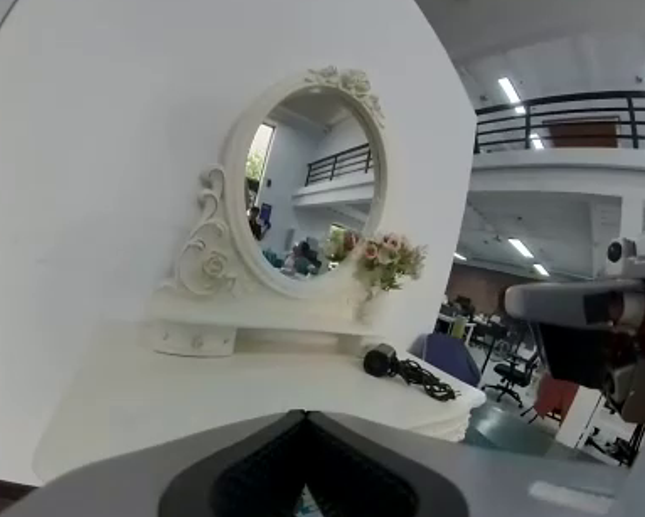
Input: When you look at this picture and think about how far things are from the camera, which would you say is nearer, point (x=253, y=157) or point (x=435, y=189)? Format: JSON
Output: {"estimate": "point (x=253, y=157)"}
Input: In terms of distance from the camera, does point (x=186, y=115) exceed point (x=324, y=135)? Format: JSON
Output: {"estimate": false}
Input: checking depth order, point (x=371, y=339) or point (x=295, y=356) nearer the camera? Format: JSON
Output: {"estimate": "point (x=295, y=356)"}
